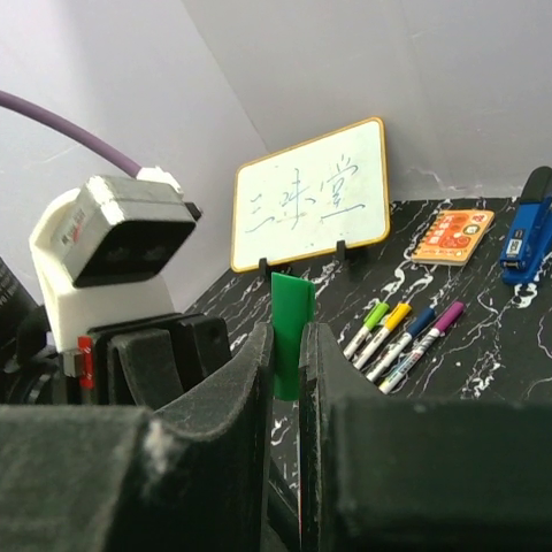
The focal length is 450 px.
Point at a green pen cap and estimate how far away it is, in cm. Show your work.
Location: (289, 322)
Opposite edges: (292, 276), (292, 400)
Size in pixels = 400 − 276 = 124 px
True size ≈ 3.9 cm
Depth = focal length × true size / size in pixels = 450 × 3.9 / 124 = 14.2 cm
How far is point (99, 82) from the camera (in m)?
0.723
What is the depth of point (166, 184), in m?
0.187
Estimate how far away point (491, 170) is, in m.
0.645
